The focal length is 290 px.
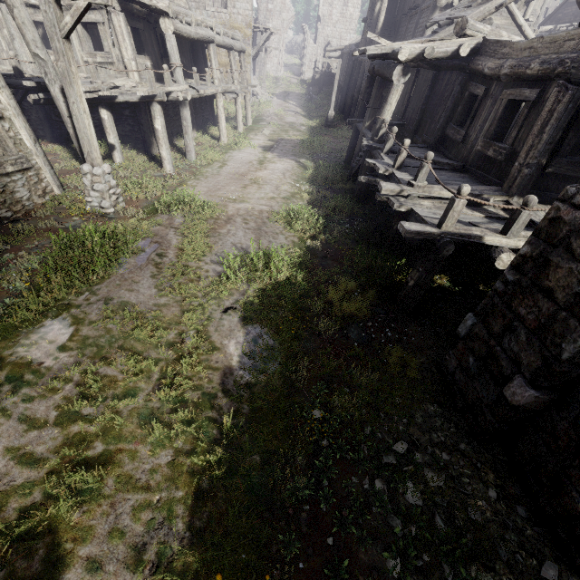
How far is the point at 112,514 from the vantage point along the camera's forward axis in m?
2.91

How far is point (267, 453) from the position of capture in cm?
368

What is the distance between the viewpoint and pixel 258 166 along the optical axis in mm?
13547

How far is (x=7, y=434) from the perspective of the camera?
3389 mm

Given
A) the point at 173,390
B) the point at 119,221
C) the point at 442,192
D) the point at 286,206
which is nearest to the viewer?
the point at 173,390

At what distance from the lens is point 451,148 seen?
31.3ft

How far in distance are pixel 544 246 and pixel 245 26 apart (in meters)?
33.9

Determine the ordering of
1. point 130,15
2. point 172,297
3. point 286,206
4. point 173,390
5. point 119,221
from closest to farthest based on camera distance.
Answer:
point 173,390 → point 172,297 → point 119,221 → point 286,206 → point 130,15

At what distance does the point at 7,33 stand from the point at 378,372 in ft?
63.3

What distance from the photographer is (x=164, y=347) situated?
462 centimetres

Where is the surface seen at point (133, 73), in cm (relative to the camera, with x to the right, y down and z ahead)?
(-656, -907, 1216)

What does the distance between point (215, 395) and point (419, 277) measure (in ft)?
14.3

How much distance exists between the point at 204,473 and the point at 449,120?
12170 millimetres

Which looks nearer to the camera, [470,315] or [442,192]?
[470,315]

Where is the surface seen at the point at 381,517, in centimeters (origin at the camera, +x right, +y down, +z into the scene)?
(103, 257, 327)

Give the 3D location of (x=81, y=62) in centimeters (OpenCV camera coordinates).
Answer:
(-884, -961, 1227)

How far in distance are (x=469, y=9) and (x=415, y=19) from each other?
9679mm

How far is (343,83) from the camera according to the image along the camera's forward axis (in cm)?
3284

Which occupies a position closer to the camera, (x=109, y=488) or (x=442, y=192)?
(x=109, y=488)

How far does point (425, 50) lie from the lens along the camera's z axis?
8727 mm

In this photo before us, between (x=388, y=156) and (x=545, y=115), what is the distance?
3.89 m

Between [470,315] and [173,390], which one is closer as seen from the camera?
[173,390]

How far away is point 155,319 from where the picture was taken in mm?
5090
